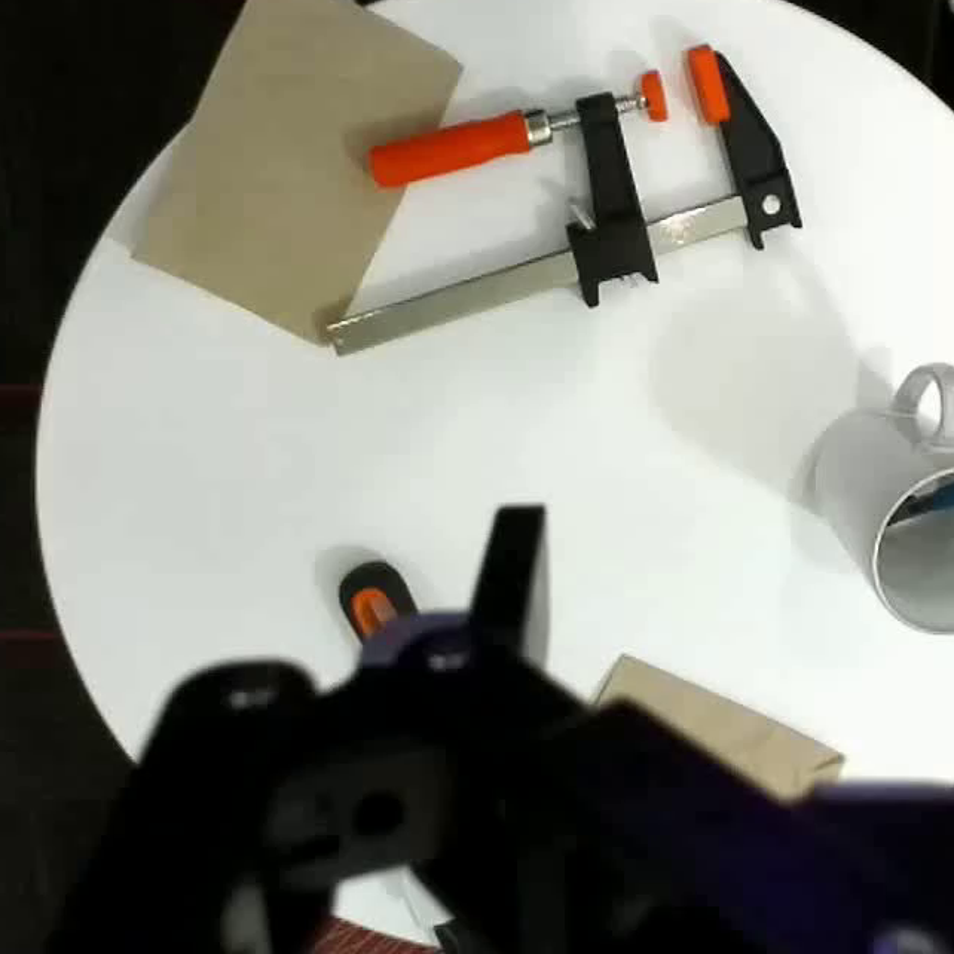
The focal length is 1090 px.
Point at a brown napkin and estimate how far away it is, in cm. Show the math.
Location: (271, 213)
Opposite edges: (226, 300), (366, 11)
Span in the image = √((366 − 226)² + (300 − 11)²) = 321 px
Real span ≈ 16.2 cm
Depth = focal length × real span / span in the image = 1090 × 16.2 / 321 = 55.0 cm
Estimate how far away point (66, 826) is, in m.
1.447
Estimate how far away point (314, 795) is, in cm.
10.8
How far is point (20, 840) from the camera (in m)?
1.445
